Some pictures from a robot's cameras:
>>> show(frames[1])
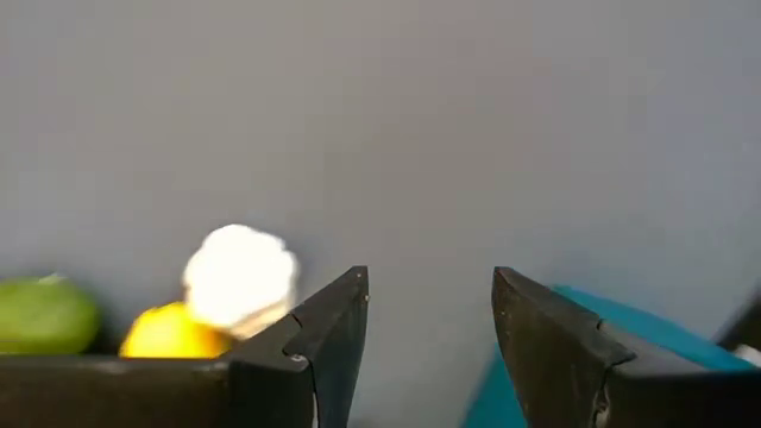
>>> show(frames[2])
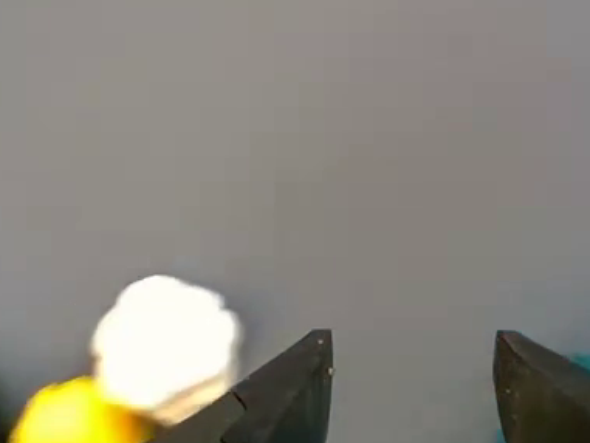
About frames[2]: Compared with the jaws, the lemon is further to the left in the image.
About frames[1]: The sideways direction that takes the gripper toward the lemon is left.
